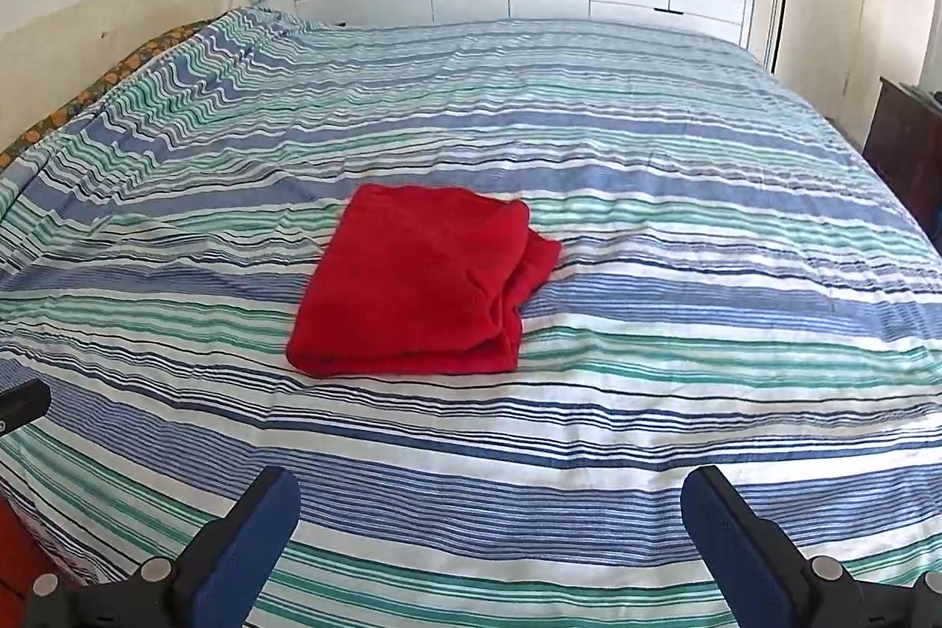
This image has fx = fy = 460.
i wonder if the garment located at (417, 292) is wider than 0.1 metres yes
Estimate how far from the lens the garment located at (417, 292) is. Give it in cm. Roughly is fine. 35 centimetres
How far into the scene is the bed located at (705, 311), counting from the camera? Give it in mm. 357 millimetres
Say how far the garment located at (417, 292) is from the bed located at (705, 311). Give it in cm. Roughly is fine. 24 centimetres
